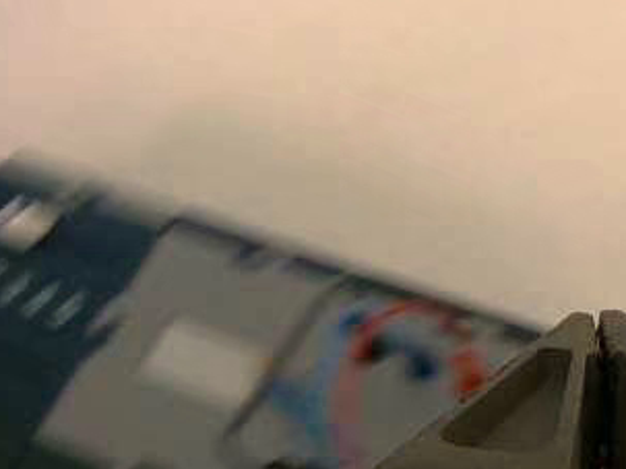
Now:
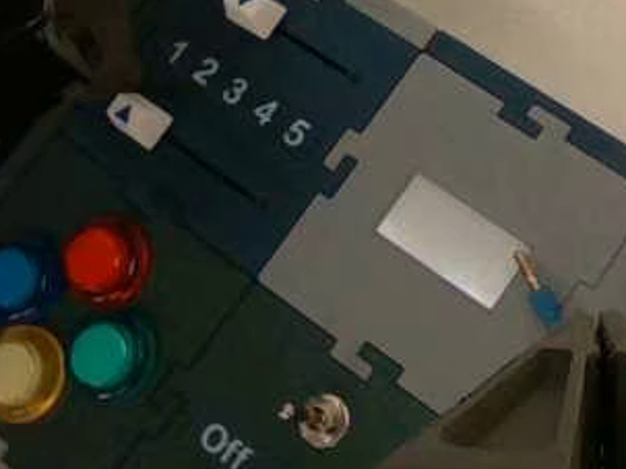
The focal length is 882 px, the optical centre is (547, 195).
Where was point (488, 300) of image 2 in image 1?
[236, 402]
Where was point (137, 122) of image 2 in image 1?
out of view
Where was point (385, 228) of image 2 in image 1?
[147, 366]
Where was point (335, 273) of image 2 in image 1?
[107, 411]
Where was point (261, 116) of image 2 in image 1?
[37, 301]
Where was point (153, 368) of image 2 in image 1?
out of view
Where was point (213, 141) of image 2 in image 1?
out of view
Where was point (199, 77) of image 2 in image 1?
out of view
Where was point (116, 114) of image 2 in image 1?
out of view
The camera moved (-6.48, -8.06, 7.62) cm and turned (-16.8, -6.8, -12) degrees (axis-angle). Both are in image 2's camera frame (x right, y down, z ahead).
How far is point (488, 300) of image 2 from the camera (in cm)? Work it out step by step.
Same point in image 1: (236, 402)
Lens distortion: small
With the camera's turn undone = (236, 402) rotated by (16.8, 6.8, 12) degrees = (345, 84)
Parallax in y = 84 - 300 = -216 px
Pixels from centre = 84 - 195 = -111 px
Depth = (focal length · move down - pixels from centre · move ahead) / parallax = (882 · (-8.06) - (-111) · 7.62) / (-216) = (-7108.92 - (-845.82)) / (-216) = -6263.1 / (-216) = 29.0 cm
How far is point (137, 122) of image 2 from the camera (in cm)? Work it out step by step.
Same point in image 1: out of view, so can't triangulate
Depth ≈ 30.9 cm
